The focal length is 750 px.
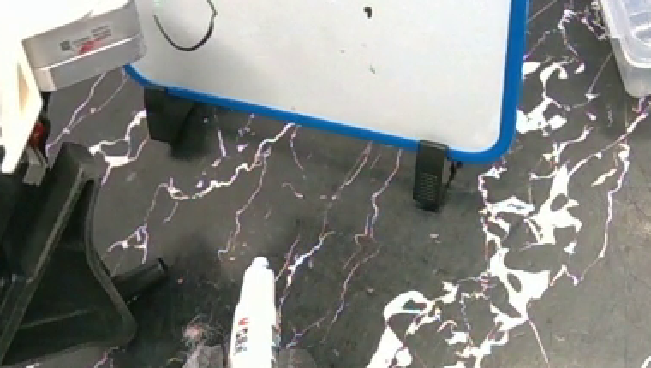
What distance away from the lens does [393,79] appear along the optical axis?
1.071ft

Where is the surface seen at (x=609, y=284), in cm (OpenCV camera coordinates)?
(12.1, 4.4, 32.1)

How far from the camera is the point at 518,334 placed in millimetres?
321

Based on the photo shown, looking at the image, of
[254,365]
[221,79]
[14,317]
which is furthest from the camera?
[221,79]

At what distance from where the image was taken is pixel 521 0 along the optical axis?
0.275m

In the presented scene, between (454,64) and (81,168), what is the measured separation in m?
0.151

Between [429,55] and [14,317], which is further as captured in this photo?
[429,55]

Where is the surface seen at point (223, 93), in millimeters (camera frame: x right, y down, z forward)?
(-52, -45, 383)

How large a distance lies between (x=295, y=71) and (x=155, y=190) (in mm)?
109

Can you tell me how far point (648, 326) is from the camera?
31.0 cm

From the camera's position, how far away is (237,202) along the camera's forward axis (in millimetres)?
385

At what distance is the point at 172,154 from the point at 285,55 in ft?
0.327

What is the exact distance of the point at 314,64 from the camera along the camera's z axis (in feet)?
1.118

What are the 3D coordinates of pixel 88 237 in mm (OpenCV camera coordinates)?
(-94, 21, 289)

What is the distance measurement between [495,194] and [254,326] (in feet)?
0.719

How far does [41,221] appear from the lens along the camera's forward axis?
26.7 centimetres

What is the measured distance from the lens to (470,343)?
32.4 centimetres

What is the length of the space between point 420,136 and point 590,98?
86mm

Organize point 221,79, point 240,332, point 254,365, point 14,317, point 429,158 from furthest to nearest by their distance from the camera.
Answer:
point 221,79
point 429,158
point 14,317
point 240,332
point 254,365

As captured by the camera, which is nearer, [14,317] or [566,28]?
[14,317]

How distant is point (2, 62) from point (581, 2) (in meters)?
0.275

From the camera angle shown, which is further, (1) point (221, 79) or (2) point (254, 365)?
(1) point (221, 79)

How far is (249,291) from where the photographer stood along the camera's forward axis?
174 millimetres
